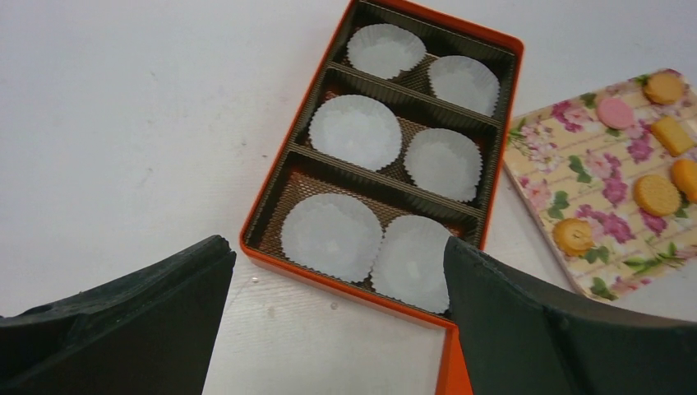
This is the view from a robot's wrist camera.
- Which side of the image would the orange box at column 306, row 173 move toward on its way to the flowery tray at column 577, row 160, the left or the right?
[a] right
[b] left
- a
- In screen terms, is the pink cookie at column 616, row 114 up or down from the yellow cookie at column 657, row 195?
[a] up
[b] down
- a
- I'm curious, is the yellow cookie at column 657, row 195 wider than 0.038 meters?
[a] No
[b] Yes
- b
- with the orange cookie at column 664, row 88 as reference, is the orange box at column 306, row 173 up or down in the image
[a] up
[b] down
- b
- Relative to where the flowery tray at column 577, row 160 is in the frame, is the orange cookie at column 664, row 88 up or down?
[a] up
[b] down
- a
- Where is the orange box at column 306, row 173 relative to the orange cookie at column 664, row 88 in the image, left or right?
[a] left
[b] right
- a
